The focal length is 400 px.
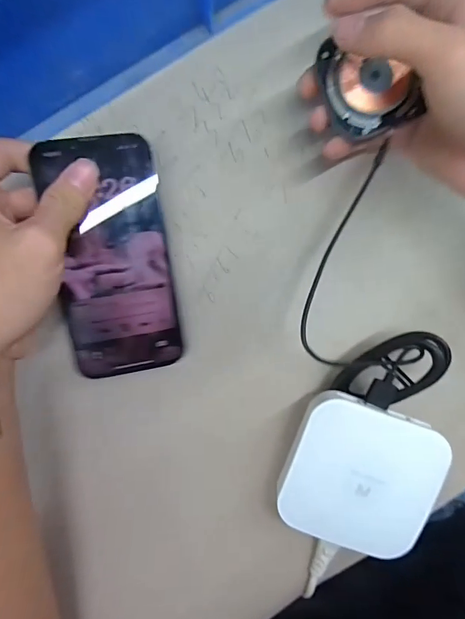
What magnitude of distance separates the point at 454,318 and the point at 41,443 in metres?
0.298

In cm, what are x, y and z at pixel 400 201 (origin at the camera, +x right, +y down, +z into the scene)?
(11.8, -7.6, 27.8)

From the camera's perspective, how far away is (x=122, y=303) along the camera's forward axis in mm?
251

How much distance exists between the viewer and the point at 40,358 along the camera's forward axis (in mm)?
266

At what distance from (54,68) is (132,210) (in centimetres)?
10.0

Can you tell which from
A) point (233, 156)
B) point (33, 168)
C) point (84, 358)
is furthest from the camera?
point (233, 156)

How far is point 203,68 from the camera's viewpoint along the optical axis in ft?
0.916

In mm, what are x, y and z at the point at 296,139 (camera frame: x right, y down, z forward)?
(45, -119, 276)

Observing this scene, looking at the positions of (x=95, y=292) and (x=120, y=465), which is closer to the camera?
(x=95, y=292)

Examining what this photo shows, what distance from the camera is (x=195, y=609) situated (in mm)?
264

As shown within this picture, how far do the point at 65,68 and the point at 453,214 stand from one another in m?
0.277

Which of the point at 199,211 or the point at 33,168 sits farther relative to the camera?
the point at 199,211

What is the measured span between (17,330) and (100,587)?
18.7 cm

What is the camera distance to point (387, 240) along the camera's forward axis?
27.8cm

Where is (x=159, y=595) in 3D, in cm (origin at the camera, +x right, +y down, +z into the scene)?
(-4.8, 19.1, 26.4)

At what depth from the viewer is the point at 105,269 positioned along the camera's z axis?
24.5 cm

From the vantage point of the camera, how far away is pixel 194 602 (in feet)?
0.864

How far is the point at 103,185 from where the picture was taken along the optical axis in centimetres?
23.7

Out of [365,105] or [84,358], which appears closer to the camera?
[365,105]

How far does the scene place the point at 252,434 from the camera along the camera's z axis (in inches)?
11.00

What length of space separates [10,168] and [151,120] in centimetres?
10.0

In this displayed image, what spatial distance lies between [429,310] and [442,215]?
68 mm

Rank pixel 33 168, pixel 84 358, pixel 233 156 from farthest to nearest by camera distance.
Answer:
1. pixel 233 156
2. pixel 84 358
3. pixel 33 168
